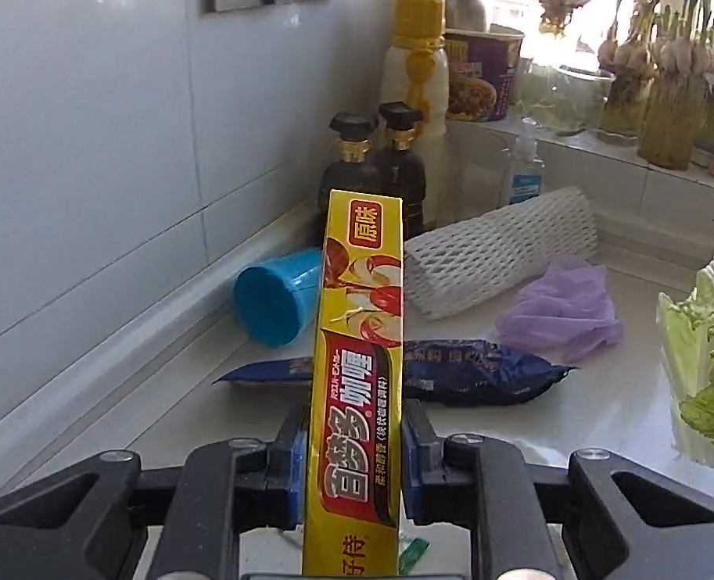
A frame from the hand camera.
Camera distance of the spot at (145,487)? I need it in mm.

Estimated at 85 millimeters.

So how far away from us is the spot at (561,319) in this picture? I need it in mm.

I'd say 383 millimeters.

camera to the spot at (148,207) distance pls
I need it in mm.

Estimated at 357 millimeters.

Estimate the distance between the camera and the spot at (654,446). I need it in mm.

Somewhere near 291 millimeters.

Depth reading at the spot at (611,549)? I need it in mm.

Approximately 68 millimeters.

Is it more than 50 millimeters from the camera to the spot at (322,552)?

Yes.

